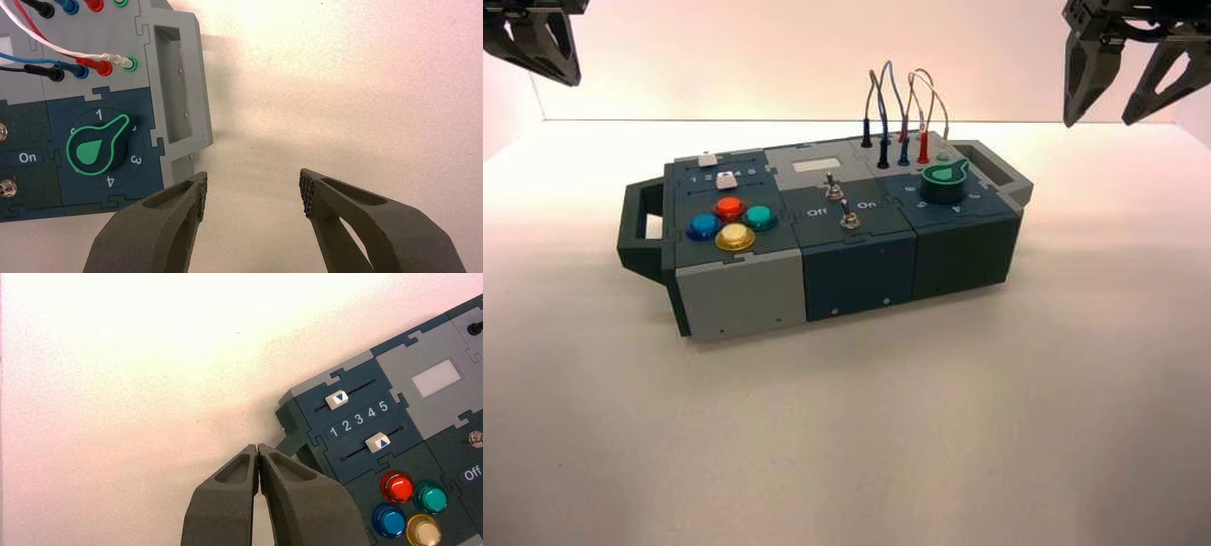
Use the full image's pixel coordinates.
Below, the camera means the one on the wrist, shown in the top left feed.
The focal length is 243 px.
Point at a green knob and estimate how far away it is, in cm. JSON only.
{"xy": [98, 148], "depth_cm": 19.9}
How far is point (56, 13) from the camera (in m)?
0.21
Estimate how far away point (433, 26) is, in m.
0.28
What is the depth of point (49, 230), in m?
0.32
